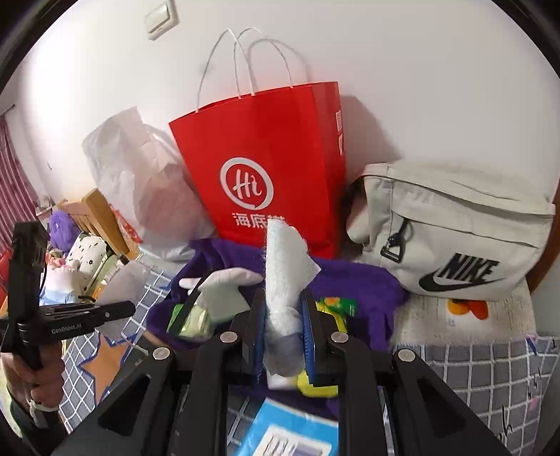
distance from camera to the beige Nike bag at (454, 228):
20.1cm.
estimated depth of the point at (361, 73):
24.6cm.
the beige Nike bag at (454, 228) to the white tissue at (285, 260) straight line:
22.2cm.
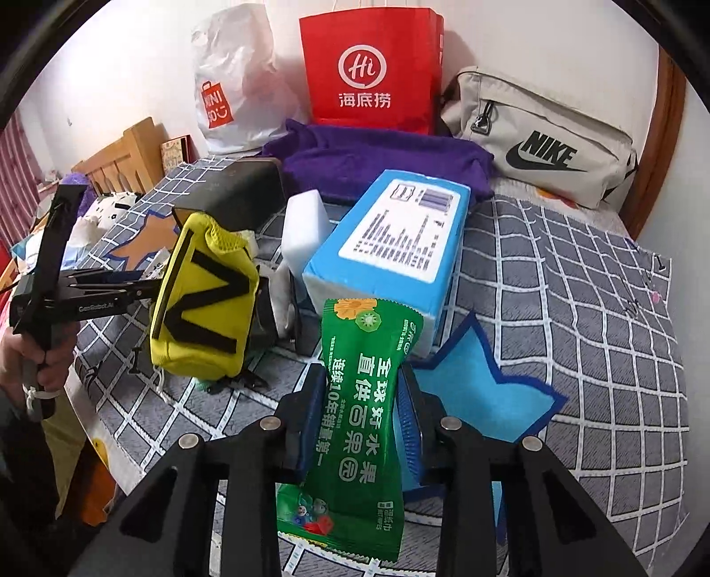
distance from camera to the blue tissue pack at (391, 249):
17.5cm.
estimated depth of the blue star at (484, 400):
16.0cm.
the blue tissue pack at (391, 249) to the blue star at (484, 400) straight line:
11.9cm.
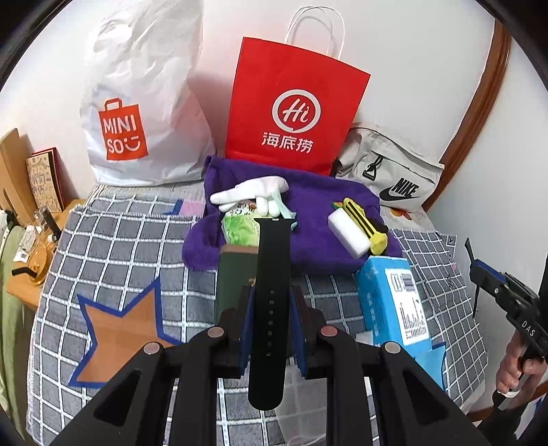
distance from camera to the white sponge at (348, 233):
31.3cm.
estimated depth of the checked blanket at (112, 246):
24.9cm.
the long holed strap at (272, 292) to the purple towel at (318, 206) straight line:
31.4cm.
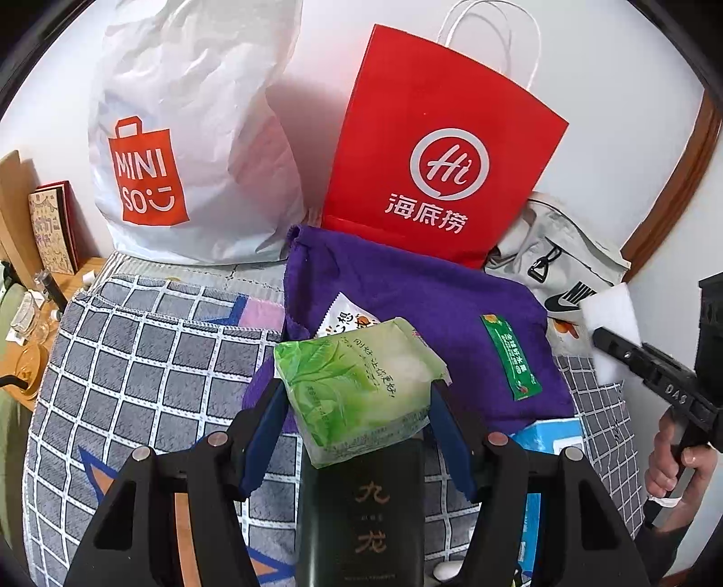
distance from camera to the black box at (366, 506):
13.5cm.
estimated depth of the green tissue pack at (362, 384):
11.6cm.
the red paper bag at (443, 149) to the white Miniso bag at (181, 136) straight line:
23.1cm.
